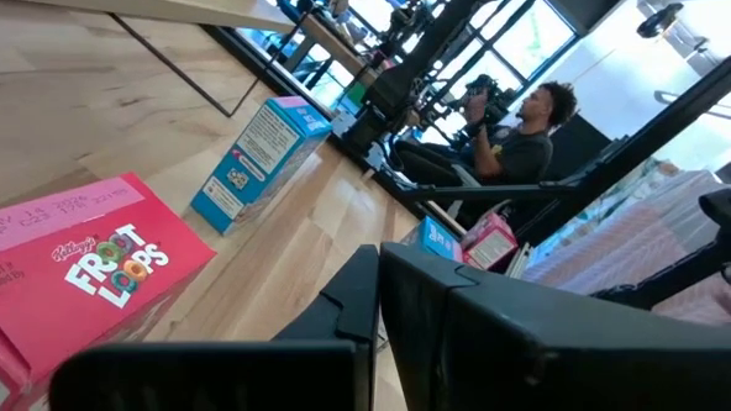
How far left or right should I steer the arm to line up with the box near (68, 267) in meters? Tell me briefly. 0.080 m to the left, approximately.
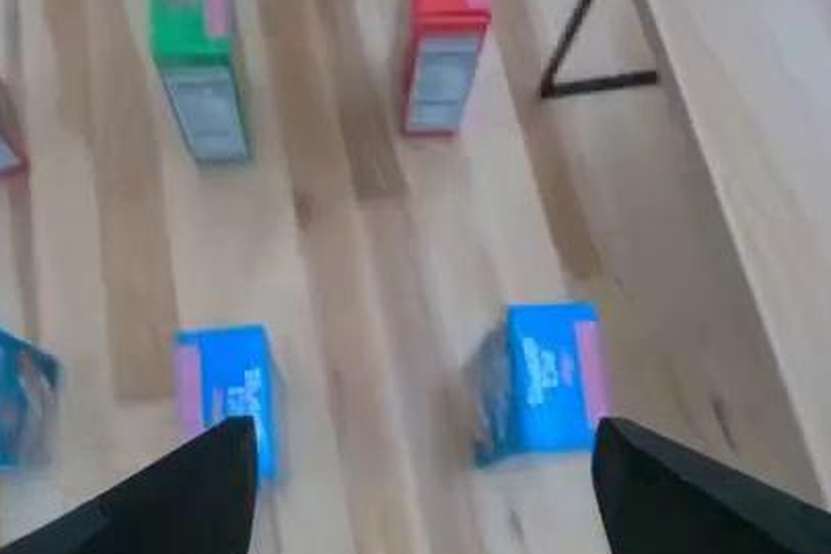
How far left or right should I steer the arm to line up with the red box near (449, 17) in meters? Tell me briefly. 0.034 m to the right, approximately.
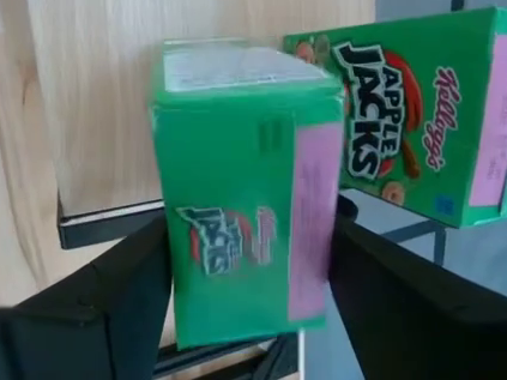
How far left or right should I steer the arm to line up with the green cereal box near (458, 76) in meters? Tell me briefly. 0.069 m to the right, approximately.
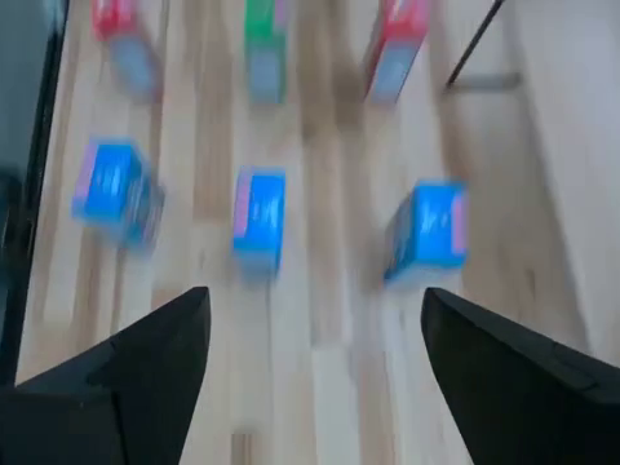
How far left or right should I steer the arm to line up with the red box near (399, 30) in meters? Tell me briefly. 0.113 m to the right, approximately.
